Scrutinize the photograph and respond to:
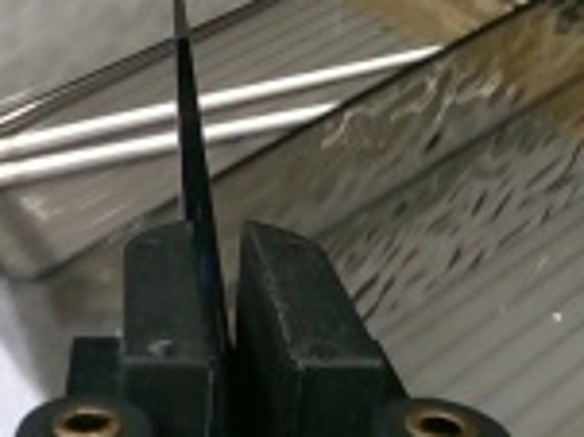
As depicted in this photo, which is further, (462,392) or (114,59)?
(114,59)

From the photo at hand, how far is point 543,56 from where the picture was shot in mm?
334

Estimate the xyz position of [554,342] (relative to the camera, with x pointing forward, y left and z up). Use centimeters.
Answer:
(30.1, -8.5, -4.2)

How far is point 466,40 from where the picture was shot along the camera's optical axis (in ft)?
0.947

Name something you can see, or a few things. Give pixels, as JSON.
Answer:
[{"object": "thin dark chopstick", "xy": [191, 187]}]

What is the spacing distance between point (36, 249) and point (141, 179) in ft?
0.175

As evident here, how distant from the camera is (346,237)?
241 millimetres

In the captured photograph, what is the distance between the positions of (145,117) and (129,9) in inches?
2.11

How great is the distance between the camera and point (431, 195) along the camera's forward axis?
26.1cm

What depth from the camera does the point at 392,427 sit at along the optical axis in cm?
7.2

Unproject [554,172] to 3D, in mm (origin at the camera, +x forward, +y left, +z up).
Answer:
(316, -89, 16)

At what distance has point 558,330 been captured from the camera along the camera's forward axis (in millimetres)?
305

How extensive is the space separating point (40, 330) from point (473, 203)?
0.145m

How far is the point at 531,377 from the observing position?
291 mm

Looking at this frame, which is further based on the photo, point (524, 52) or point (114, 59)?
point (114, 59)

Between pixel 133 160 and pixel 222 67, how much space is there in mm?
72

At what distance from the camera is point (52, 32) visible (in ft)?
1.163

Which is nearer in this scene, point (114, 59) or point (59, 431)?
point (59, 431)
